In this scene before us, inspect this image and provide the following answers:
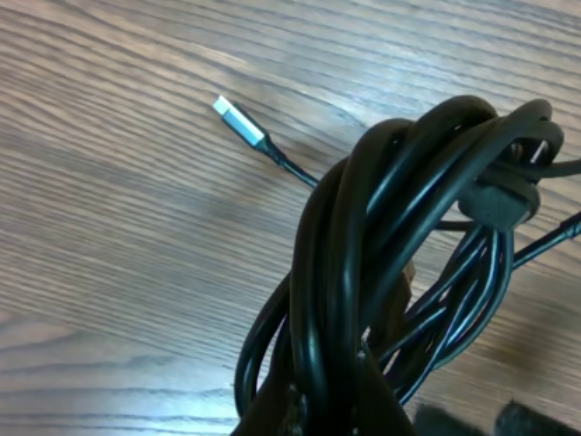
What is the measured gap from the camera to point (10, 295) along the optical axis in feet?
0.837

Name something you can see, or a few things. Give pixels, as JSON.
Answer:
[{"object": "cables", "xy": [419, 236]}]

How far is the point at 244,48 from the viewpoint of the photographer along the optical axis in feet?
0.788

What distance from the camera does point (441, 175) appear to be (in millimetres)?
95

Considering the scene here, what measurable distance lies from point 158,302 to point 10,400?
96 mm

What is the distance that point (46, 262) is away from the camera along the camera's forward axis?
9.96 inches

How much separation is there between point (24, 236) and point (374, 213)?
221 mm

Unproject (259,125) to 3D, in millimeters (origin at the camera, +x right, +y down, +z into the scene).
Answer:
(-16, -49, 245)

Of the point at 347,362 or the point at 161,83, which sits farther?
the point at 161,83

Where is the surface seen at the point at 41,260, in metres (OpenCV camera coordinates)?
(-0.130, 0.022, 0.253)

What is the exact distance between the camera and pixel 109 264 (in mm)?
254

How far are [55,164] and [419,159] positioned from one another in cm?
21.2

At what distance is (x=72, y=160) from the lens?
9.70 inches

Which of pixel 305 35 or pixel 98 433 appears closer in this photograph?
pixel 305 35

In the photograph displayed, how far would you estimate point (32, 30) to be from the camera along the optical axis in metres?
0.238

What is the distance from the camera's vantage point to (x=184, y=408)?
265mm

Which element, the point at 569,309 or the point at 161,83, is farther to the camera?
the point at 569,309

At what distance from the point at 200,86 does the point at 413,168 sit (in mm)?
174
